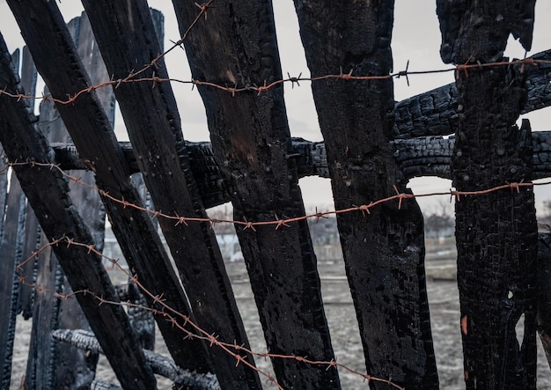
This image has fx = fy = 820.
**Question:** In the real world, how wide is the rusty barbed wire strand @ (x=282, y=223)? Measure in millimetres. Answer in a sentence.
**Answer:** The rusty barbed wire strand @ (x=282, y=223) is approximately 21 millimetres in width.

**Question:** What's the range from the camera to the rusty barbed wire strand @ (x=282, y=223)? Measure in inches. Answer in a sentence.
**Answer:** Seen from the camera, the rusty barbed wire strand @ (x=282, y=223) lies at a depth of 54.3 inches.

